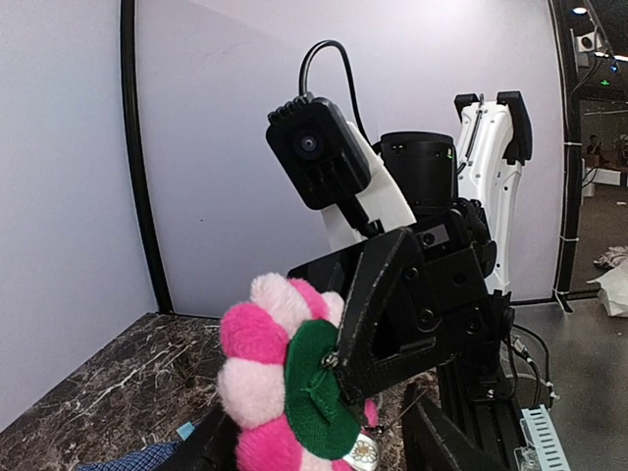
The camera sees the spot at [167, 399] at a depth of 0.487 m.
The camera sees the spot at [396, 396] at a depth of 0.463 m.
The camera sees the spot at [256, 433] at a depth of 0.063 m.
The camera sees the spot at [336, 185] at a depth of 0.164 m.
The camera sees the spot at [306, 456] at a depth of 0.068 m.
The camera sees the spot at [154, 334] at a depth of 0.709 m.
